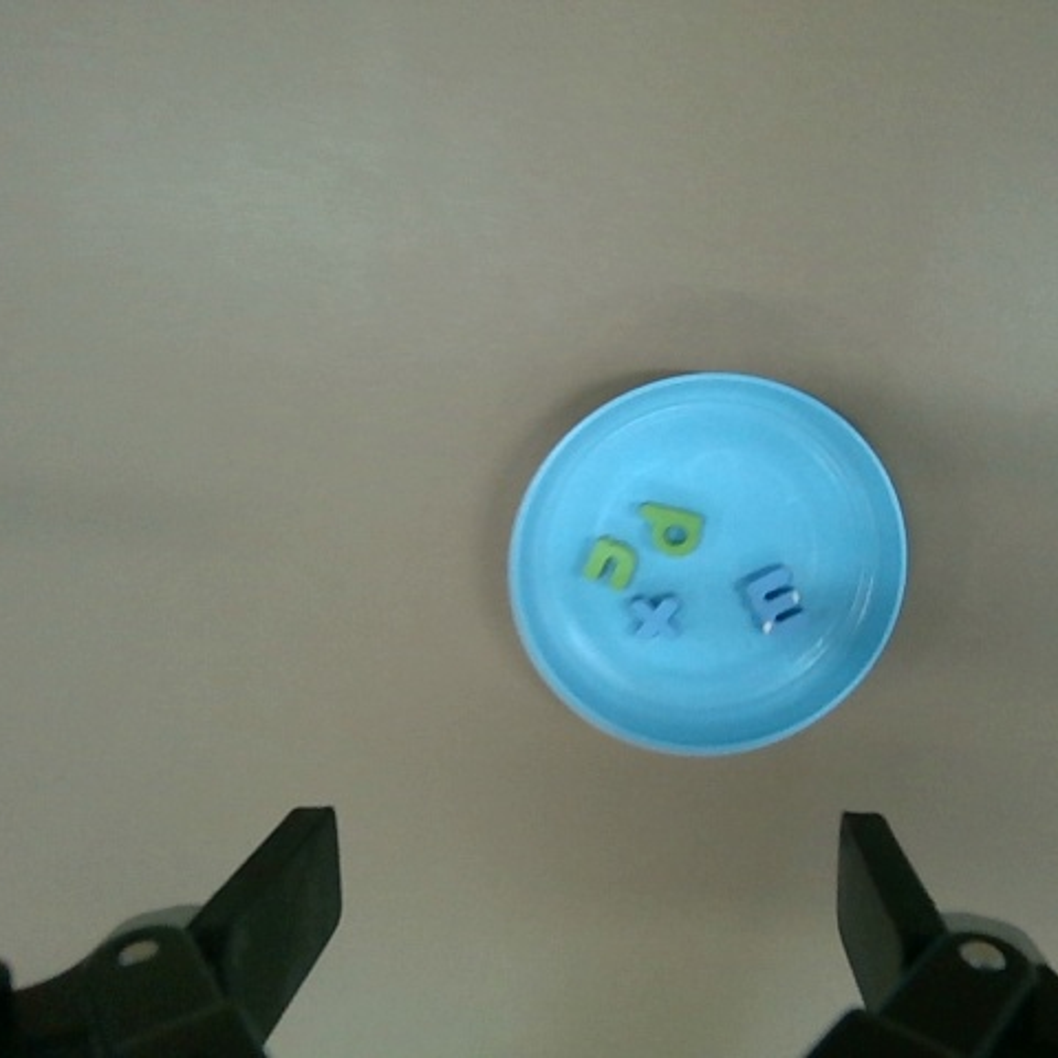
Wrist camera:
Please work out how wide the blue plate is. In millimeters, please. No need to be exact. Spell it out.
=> two hundred millimetres
